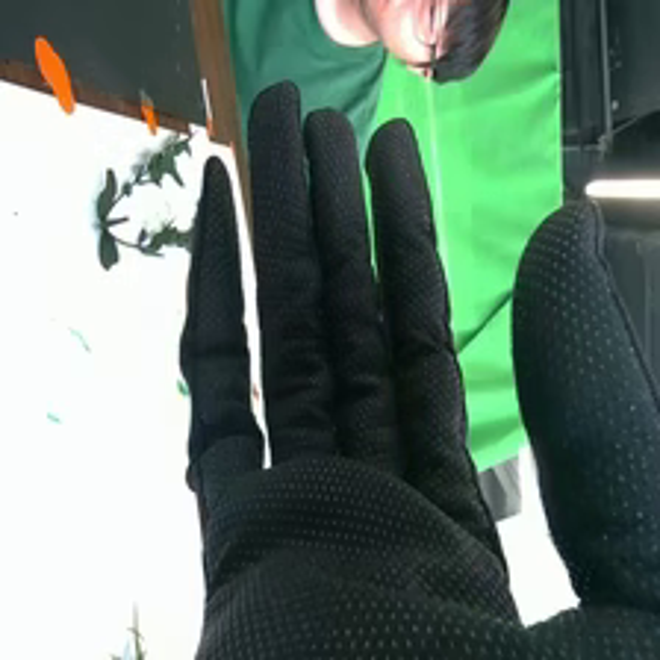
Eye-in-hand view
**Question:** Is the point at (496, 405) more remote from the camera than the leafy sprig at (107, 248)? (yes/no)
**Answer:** yes

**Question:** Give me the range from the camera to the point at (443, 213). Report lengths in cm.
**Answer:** That's 99.7 cm.

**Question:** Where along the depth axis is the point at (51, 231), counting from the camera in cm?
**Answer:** Around 15.7 cm.

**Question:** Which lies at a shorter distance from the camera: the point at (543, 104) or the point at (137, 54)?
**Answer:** The point at (137, 54) is in front.

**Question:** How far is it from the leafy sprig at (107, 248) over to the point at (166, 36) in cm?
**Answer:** Roughly 15.7 cm.

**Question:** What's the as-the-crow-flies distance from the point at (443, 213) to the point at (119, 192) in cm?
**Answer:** It's about 93.0 cm.

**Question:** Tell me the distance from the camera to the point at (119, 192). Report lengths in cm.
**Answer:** The depth is 20.2 cm.

